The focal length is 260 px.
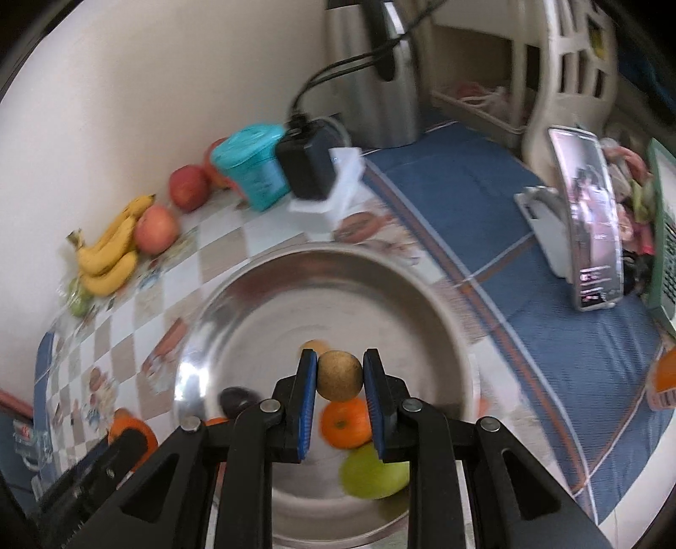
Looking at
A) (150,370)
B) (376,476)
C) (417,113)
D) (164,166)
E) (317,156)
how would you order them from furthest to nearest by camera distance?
(164,166) > (417,113) > (150,370) > (317,156) > (376,476)

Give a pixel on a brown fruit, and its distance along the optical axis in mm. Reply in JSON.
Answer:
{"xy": [340, 376], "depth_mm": 115}

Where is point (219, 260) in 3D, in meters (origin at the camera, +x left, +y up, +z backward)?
(0.137, 0.035, -0.280)

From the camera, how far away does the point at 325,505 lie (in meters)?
0.140

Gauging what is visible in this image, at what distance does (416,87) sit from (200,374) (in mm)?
414

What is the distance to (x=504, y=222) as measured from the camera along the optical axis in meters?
0.217

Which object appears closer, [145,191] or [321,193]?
[321,193]

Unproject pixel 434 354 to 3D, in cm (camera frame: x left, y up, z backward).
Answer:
(-6.8, -4.5, -16.9)

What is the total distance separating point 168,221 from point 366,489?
385mm

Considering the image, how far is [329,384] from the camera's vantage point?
0.379 feet

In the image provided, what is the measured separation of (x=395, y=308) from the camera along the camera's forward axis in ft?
0.641

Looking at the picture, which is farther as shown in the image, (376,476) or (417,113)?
(417,113)

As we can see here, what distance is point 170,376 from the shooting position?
0.733ft

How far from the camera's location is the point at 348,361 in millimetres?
119

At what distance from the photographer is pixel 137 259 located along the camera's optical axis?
345 millimetres

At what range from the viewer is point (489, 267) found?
20.1 cm

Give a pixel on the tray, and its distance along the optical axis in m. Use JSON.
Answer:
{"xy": [253, 304], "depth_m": 0.228}

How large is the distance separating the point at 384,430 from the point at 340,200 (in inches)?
8.99

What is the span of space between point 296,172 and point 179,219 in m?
0.266
